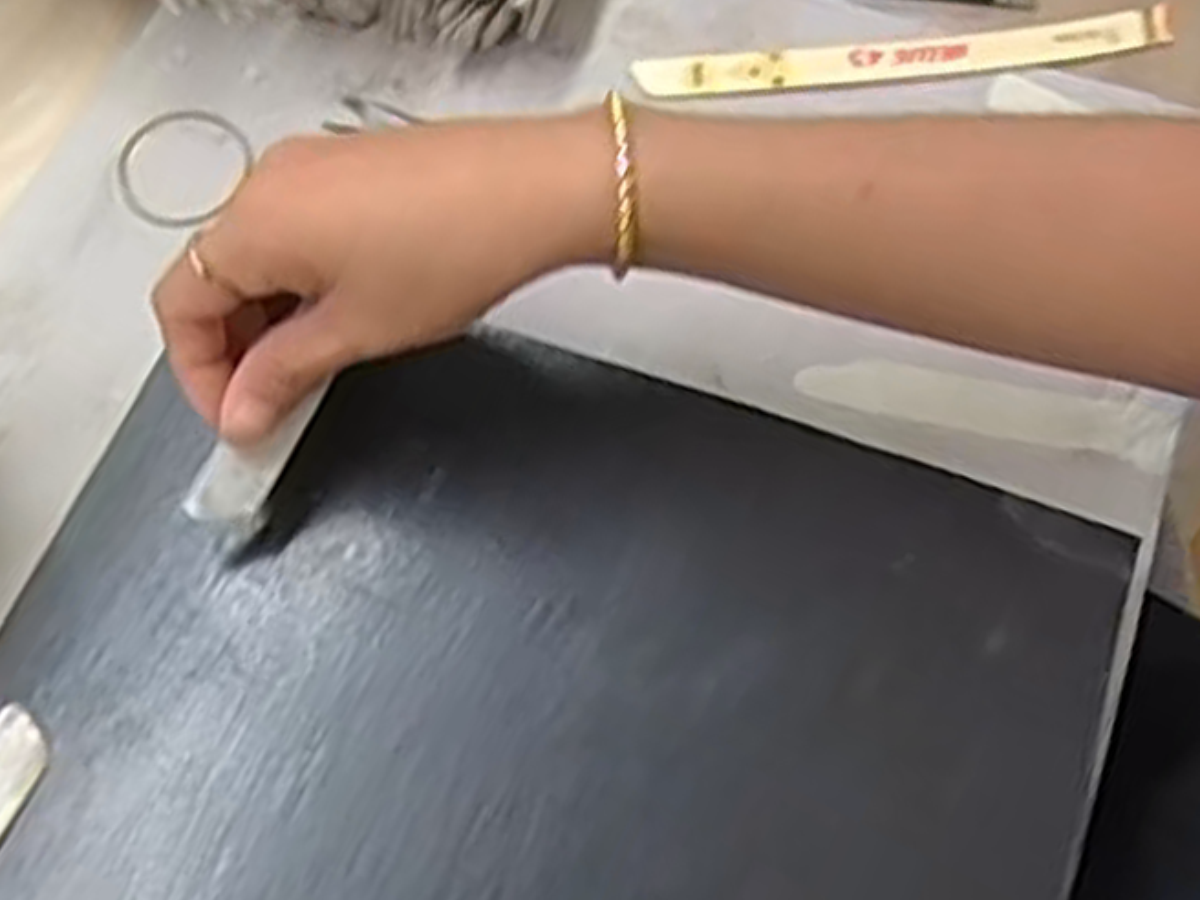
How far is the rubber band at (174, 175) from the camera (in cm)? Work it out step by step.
Endpoints: (113, 168), (250, 168)
Actual span ≈ 5.0 cm
Span in pixels = 250 − 113 = 137 px
Focal length ≈ 1440 px
Depth = focal length × actual span ÷ span in pixels = 1440 × 5.0 ÷ 137 = 52.6 cm
